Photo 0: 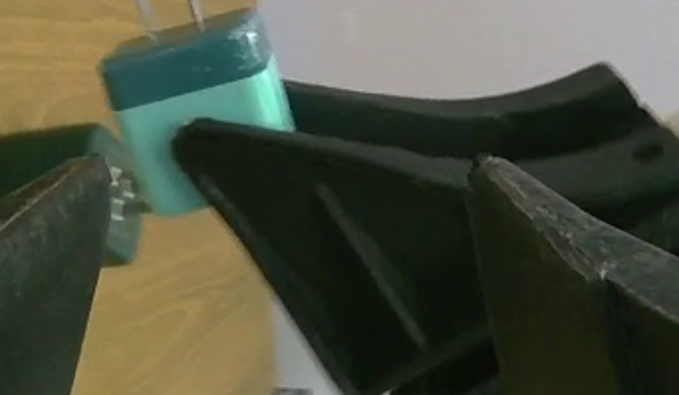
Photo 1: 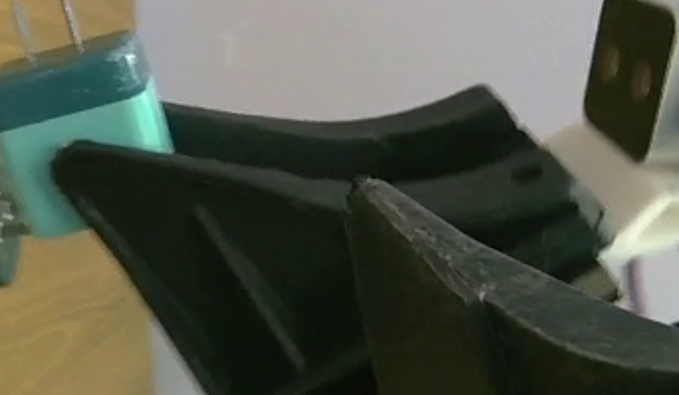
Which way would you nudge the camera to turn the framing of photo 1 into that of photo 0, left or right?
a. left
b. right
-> a.
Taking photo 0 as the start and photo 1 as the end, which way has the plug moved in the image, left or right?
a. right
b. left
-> b.
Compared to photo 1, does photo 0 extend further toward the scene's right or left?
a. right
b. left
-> b.
